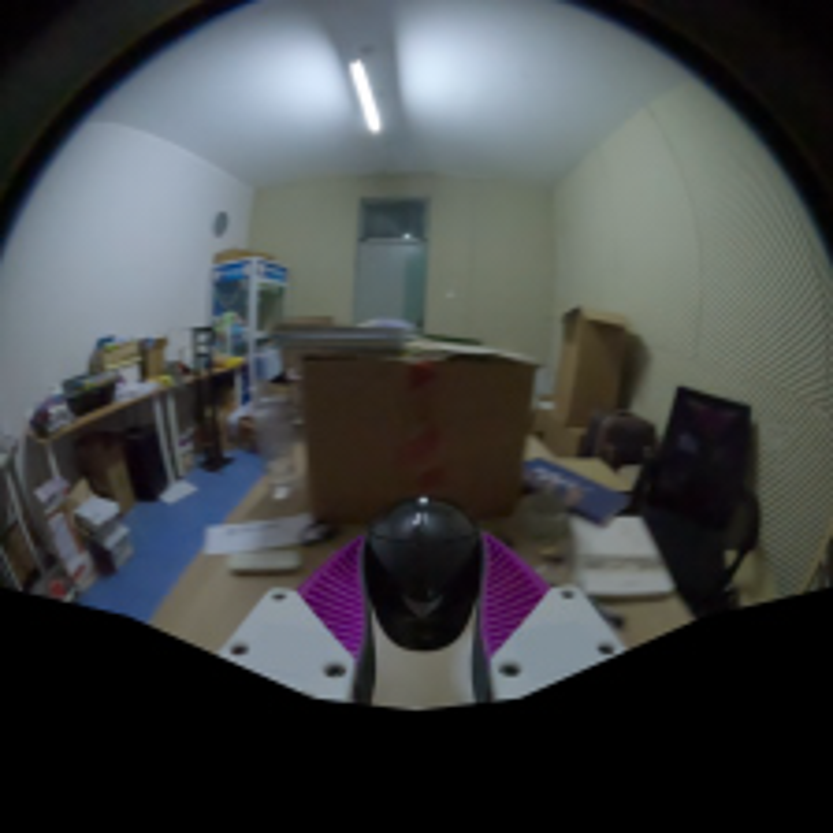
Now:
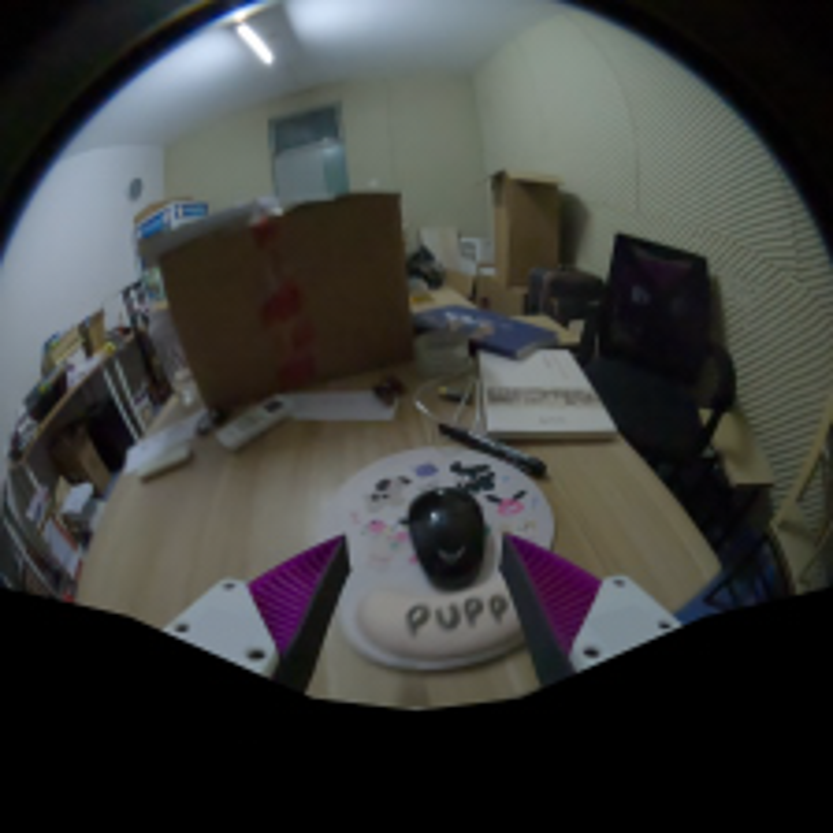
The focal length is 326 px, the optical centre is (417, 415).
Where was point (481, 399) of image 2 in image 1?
[576, 563]
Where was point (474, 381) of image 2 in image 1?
[569, 544]
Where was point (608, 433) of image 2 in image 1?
[668, 592]
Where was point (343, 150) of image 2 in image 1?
[426, 253]
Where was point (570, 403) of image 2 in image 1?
[642, 568]
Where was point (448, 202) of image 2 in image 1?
[515, 327]
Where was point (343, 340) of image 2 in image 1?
[462, 489]
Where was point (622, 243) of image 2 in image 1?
[682, 396]
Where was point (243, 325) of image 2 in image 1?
[375, 456]
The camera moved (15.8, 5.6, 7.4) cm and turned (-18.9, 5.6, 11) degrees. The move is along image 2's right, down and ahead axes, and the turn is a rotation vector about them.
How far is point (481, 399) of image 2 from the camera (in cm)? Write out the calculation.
Match in image 1: (576, 563)
Lens distortion: too large to triangulate
Estimated depth: about 45.9 cm
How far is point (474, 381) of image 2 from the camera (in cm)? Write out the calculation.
Match in image 1: (569, 544)
Lens distortion: too large to triangulate
Estimated depth: about 51.4 cm
